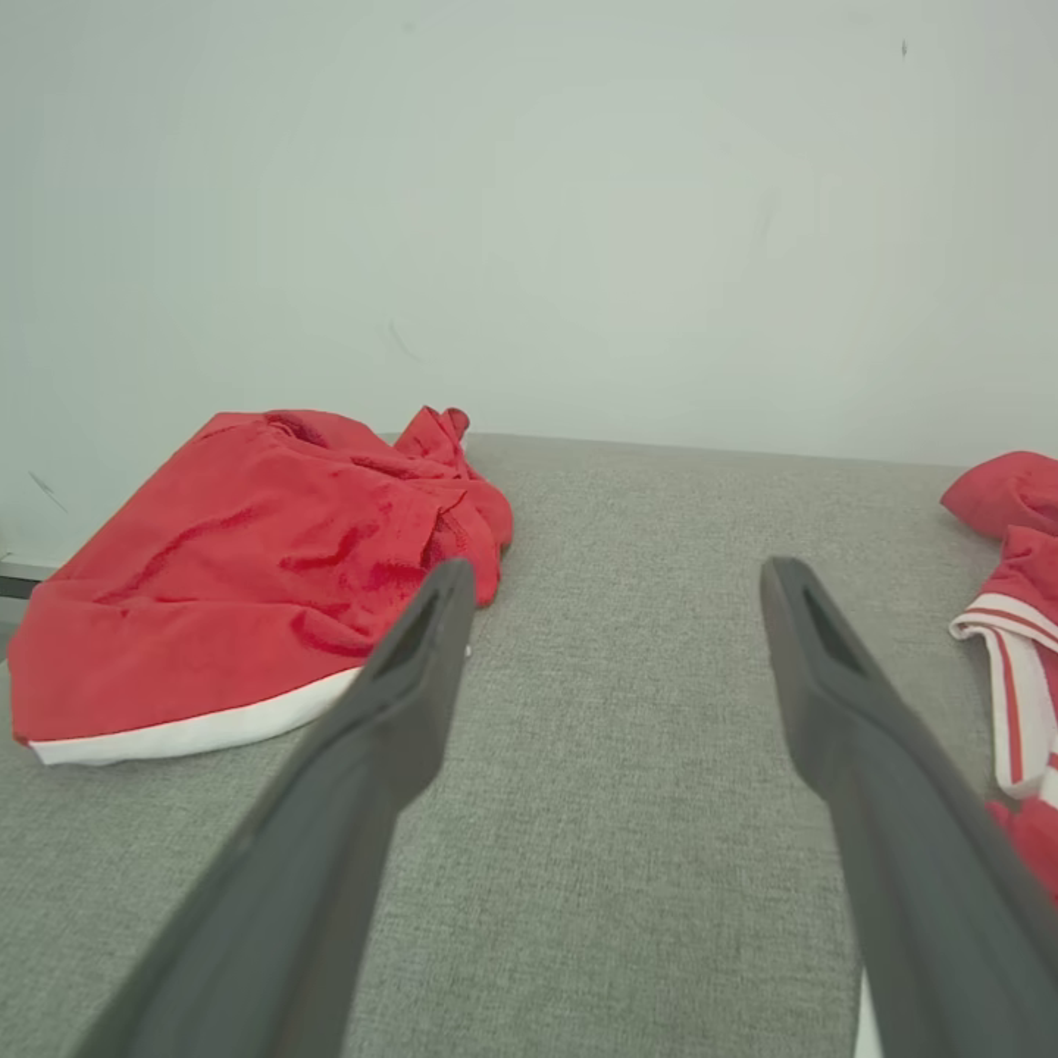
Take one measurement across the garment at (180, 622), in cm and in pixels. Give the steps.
Physical size ≈ 25.0 cm
Edges: (14, 732), (461, 436)
Apparent size = √((461 − 14)² + (732 − 436)²) = 536 px
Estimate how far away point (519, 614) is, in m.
0.30
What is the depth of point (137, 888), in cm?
21.1
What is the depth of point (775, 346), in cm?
59.2
